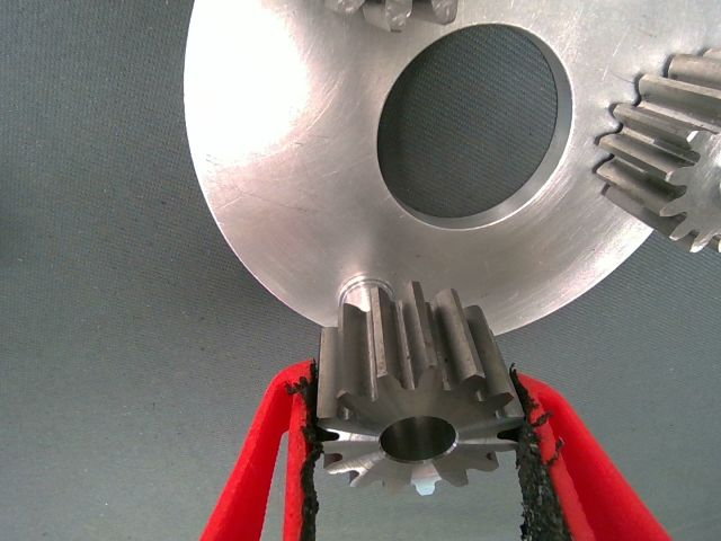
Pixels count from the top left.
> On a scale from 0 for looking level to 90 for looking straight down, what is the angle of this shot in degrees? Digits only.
56
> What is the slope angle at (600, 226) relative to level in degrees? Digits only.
2
